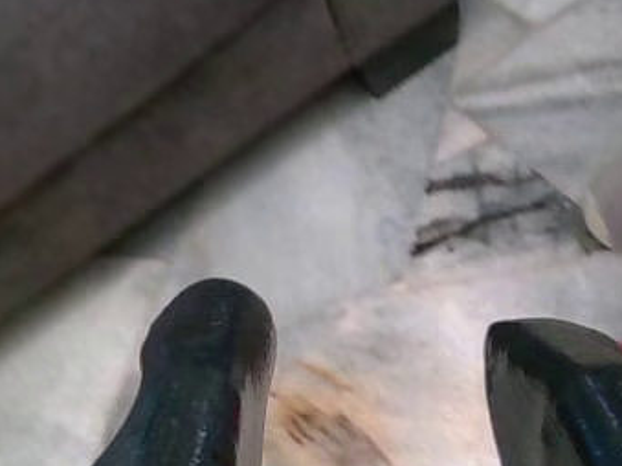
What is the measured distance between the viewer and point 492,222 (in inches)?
29.08

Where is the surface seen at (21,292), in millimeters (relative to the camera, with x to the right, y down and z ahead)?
(-306, 64, 789)

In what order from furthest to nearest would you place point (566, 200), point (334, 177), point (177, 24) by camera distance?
point (334, 177) > point (566, 200) > point (177, 24)

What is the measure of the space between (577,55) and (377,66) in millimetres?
215

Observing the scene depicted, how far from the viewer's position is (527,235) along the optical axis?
71.8 cm

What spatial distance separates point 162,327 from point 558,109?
2.493 ft

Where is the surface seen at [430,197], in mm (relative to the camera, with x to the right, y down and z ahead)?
(124, -36, 780)

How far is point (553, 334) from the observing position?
3.44 inches

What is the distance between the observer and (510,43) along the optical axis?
85.5 cm

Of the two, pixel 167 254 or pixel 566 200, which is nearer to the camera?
pixel 566 200

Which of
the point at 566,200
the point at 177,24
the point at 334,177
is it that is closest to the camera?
the point at 177,24

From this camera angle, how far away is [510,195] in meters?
0.75

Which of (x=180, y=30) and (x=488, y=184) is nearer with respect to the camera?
(x=180, y=30)

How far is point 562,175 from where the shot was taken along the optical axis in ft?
2.43

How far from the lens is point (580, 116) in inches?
30.38

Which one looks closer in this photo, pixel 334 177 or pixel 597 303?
pixel 597 303

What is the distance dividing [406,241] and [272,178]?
191mm

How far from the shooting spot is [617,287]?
0.66 metres

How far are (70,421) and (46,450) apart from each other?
39 mm

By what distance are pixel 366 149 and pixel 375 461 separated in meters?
0.35

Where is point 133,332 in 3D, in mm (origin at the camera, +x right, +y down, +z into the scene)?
(-197, 111, 821)

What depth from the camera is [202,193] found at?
893mm

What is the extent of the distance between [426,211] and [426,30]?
20.6 centimetres
